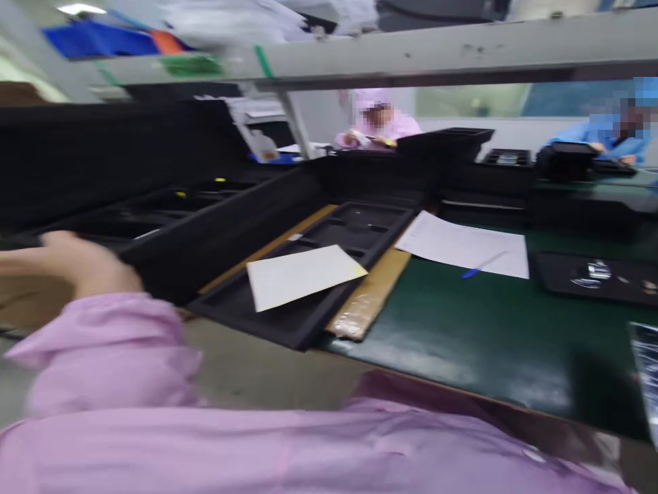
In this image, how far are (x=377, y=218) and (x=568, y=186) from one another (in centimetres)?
85.2

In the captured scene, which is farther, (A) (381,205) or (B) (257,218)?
(A) (381,205)

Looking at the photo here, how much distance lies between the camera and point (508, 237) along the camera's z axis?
446 millimetres

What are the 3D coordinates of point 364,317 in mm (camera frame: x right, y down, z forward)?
(57, 155, 363)

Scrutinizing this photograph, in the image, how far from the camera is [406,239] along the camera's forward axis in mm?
495

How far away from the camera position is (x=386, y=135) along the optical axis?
1.30 meters

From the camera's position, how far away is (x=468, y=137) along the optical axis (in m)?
0.73

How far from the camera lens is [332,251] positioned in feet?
1.64

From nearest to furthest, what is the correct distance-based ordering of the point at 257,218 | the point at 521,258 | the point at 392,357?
the point at 392,357 → the point at 521,258 → the point at 257,218

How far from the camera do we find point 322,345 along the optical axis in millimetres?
366

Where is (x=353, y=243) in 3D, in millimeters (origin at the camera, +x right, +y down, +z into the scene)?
(56, -10, 510)

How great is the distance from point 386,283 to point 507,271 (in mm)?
260

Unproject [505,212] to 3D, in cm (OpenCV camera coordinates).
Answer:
(49.9, -13.5, 51.0)

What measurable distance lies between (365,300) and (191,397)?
0.25 meters

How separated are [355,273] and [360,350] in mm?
161

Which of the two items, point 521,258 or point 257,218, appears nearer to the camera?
point 521,258

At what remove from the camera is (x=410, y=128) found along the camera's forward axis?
130.2cm

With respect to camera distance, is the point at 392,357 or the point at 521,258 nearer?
the point at 392,357

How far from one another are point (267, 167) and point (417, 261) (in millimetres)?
542

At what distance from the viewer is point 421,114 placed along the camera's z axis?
1.77 meters

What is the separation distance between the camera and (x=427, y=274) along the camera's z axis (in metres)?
0.42

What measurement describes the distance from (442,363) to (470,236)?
0.37 metres

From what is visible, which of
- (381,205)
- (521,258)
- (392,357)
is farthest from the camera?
(381,205)
